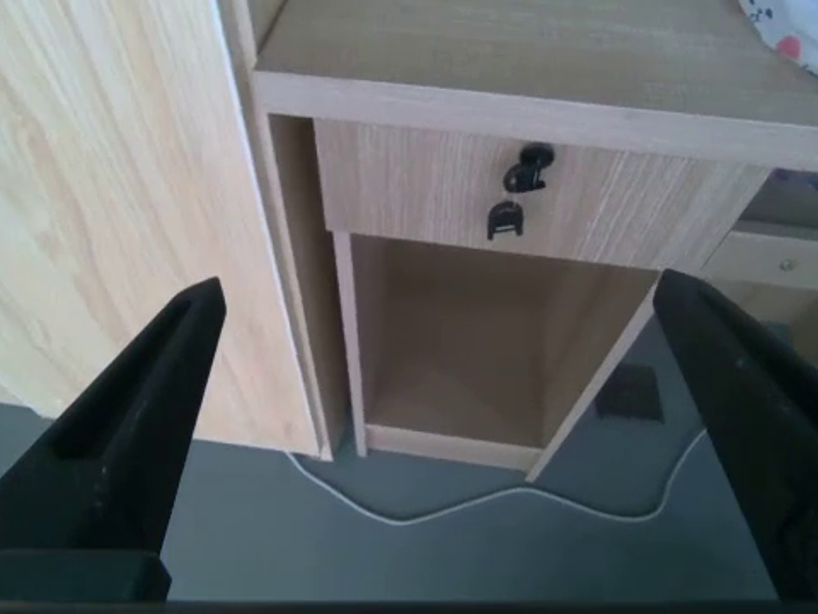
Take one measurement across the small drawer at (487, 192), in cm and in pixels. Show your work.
Real size ≈ 29.8 cm
Endpoints: (320, 174), (733, 220)
Size in pixels = sqrt((733 - 320)^2 + (220 - 174)^2) = 416 px
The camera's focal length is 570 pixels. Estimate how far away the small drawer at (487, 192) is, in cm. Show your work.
Depth = focal length * real size / size in pixels = 570 * 29.8 / 416 = 40.8 cm
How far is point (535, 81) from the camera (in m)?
0.339
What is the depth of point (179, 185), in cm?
43.2
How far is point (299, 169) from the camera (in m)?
0.452
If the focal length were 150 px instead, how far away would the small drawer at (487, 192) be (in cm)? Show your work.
Depth = focal length * real size / size in pixels = 150 * 29.8 / 416 = 10.7 cm
